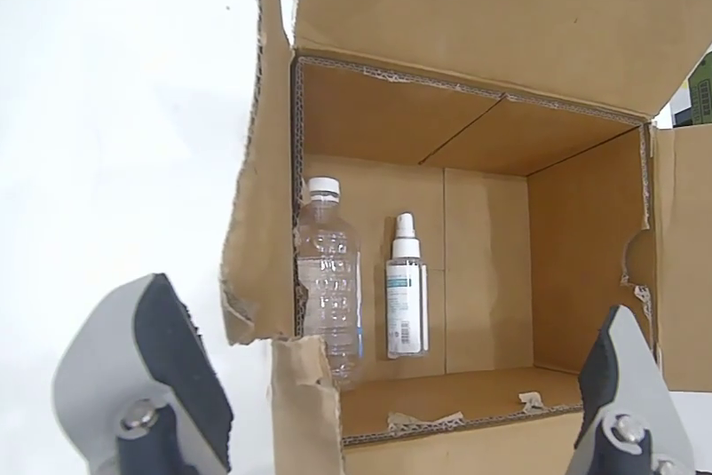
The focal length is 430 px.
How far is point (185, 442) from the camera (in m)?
0.08
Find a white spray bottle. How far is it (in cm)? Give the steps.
Position in the image: (406, 291)
Edges: (404, 212), (408, 356)
Span in pixels = √((408 − 404)² + (356 − 212)²) = 144 px
Real span ≈ 13.9 cm
Distance from the camera = focal length × real span ÷ span in pixels = 430 × 13.9 ÷ 144 = 41.5 cm
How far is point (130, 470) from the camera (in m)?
0.07
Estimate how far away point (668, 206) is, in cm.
35.6
